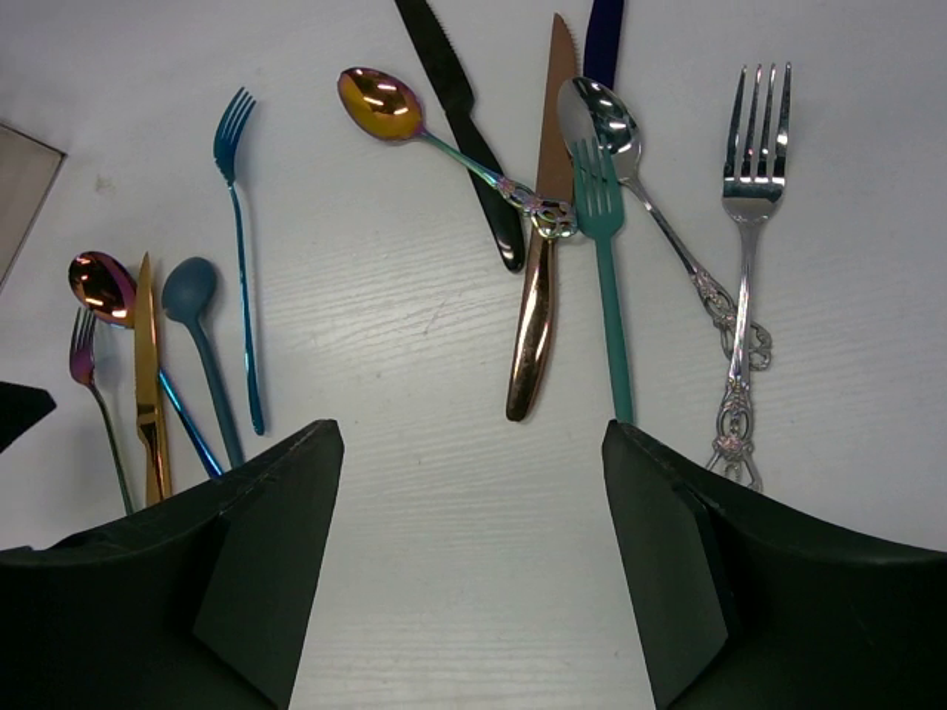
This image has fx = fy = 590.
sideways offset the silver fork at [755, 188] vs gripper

Right 5.1 in

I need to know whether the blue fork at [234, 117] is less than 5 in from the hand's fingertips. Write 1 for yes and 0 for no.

0

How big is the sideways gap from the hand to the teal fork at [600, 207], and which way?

Right 2.5 in

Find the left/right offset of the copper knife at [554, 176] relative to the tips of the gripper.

Right 1.7 in

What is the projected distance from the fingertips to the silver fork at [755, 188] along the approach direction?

~5.8 in

